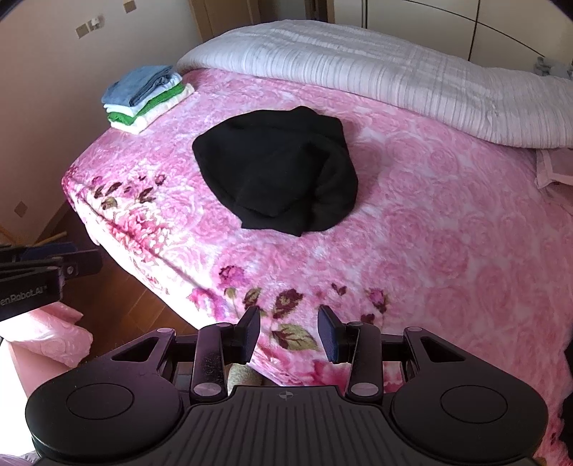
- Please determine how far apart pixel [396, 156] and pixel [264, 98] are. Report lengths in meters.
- 0.522m
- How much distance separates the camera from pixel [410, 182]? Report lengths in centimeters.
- 60.1cm
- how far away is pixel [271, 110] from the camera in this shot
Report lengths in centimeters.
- 73.8cm
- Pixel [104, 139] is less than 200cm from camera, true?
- yes
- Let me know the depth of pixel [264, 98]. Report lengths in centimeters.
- 85.6cm
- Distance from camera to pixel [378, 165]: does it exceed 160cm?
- no
